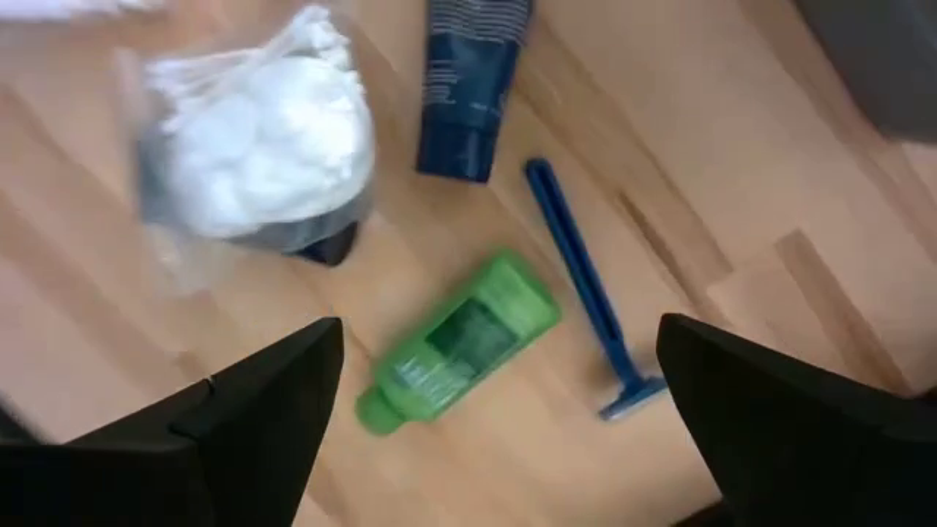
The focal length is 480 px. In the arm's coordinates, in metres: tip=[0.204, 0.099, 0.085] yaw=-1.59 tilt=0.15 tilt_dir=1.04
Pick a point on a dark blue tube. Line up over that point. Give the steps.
Dark blue tube: at (476, 28)
Spot straight below the gripper: (522, 239)
Gap right in the image ≈ -0.019 m
Gap up in the image ≈ 0.080 m
Image right, in the arm's axes = (cos(yaw), sin(yaw)) = (cos(-1.59), sin(-1.59)) = (-0.019, -1.000)
Image up, in the arm's axes = (-sin(yaw), cos(yaw)) = (1.000, -0.019)
Move = gap right × image right + gap up × image up = -0.019 × (-0.019, -1.000) + 0.080 × (1.000, -0.019) = (0.080, 0.017) m
Target = tip + move = (0.204, 0.099) + (0.080, 0.017) = (0.284, 0.116) m
Length of the move = √(0.080² + 0.017²) = 0.082 m
Lined up already (within 0.02 m)? 0.082 ≥ 0.02, so no
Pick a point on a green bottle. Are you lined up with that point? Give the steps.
Green bottle: at (483, 327)
Spot straight below the gripper: (522, 239)
Gap right in the image ≈ -0.013 m
Gap up in the image ≈ -0.030 m
Image right, in the arm's axes = (cos(yaw), sin(yaw)) = (cos(-1.59), sin(-1.59)) = (-0.019, -1.000)
Image up, in the arm's axes = (-sin(yaw), cos(yaw)) = (1.000, -0.019)
Move = gap right × image right + gap up × image up = -0.013 × (-0.019, -1.000) + (-0.030) × (1.000, -0.019) = (-0.030, 0.014) m
Target = tip + move = (0.204, 0.099) + (-0.030, 0.014) = (0.174, 0.113) m
Length of the move = √((-0.030)² + 0.014²) = 0.033 m
Lined up (within 0.02 m)? 0.033 ≥ 0.02, so no
